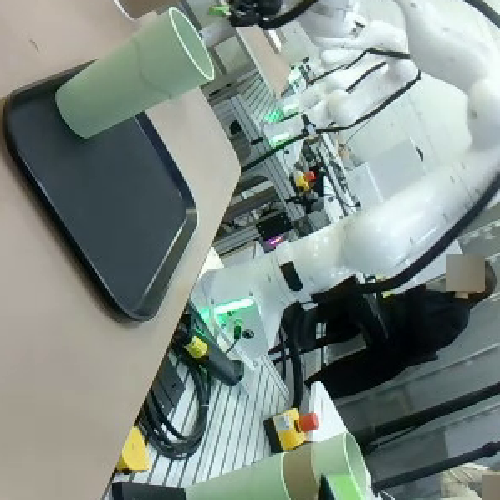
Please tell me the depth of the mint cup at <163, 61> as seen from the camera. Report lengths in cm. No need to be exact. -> 55 centimetres.
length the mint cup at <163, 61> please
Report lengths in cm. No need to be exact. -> 17 centimetres.
